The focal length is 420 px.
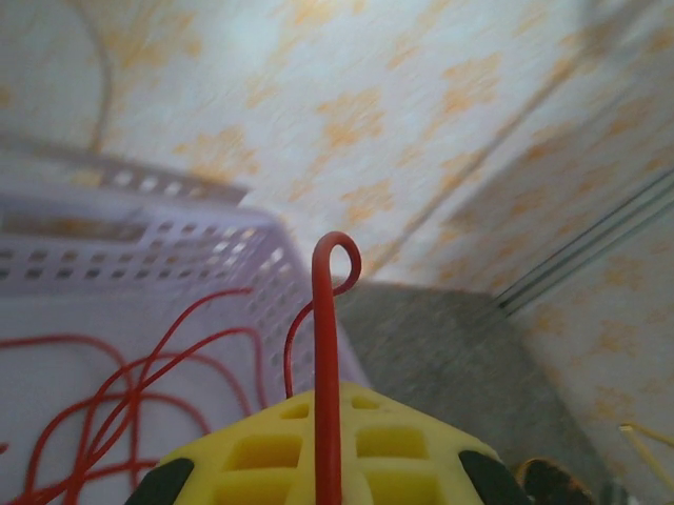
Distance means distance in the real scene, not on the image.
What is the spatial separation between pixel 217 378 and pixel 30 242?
0.134m

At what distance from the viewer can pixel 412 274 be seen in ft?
1.674

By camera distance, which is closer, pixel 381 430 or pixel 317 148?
pixel 381 430

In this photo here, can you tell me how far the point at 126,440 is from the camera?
219 mm

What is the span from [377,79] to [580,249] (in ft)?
1.602

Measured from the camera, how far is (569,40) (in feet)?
0.996

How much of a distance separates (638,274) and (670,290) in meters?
0.041

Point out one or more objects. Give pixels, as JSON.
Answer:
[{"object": "single red cable", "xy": [325, 347]}]

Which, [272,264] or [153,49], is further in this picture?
[272,264]

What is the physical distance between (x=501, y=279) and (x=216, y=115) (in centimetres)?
52.8

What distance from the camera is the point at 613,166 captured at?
1.576 ft

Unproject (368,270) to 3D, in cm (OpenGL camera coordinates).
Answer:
(4.0, -1.9, -46.4)

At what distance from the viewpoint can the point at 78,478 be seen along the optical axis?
19.3cm

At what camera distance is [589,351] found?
0.609 meters

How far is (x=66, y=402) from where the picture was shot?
0.213 m

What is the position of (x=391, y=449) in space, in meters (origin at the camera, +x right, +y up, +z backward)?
(0.010, -0.034, -0.072)

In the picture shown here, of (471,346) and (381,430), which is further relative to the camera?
(471,346)

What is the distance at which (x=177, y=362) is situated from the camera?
0.781 feet
